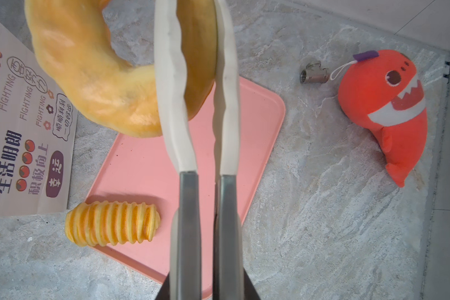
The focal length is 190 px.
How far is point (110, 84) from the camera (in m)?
0.10
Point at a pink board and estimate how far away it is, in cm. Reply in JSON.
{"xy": [137, 177], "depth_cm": 34.5}
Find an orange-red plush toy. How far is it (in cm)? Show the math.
Pixel: (380, 89)
Edges: (355, 55), (423, 149)
Size in pixels = √((423 − 355)² + (149 − 55)²) = 116 px
Physical size ≈ 19.1 cm
Depth = focal length × physical size / size in pixels = 190 × 19.1 / 116 = 31.3 cm
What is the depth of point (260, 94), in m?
0.37
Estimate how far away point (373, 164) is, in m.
0.37
